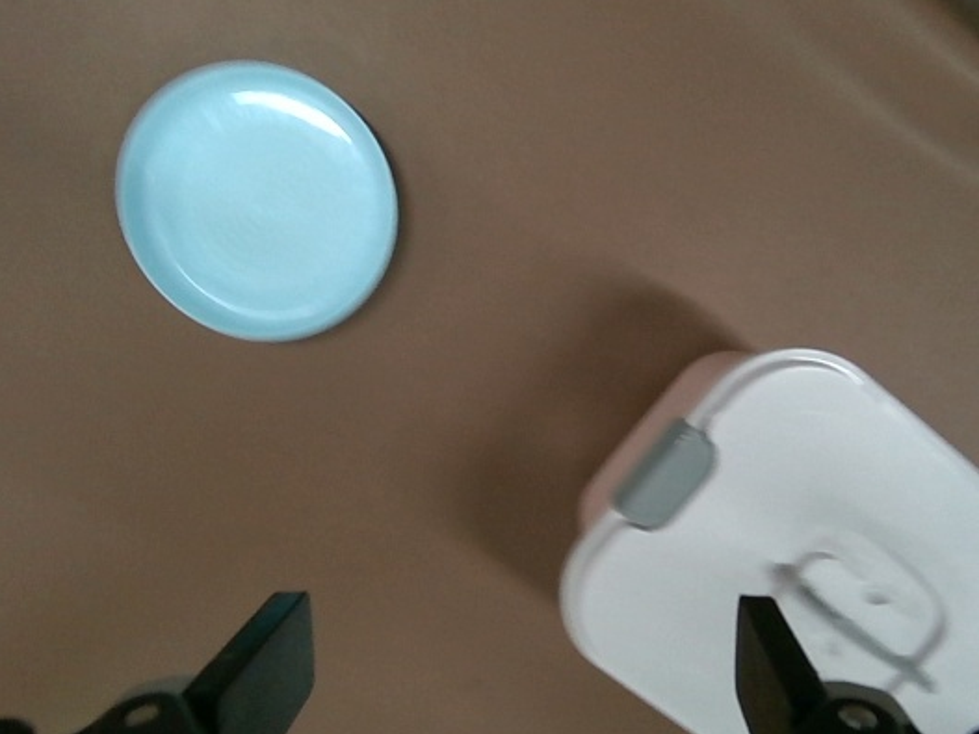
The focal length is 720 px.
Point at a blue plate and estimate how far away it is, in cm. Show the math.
Pixel: (257, 201)
Endpoints: (152, 96), (361, 305)
Span in the image = √((361 − 152)² + (305 − 96)²) = 296 px
True span ≈ 19.1 cm
Distance from the camera = focal length × true span ÷ span in the image = 720 × 19.1 ÷ 296 = 46.5 cm
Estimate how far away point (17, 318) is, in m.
0.509
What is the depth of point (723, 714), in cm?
44.8
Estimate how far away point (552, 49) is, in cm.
50.8
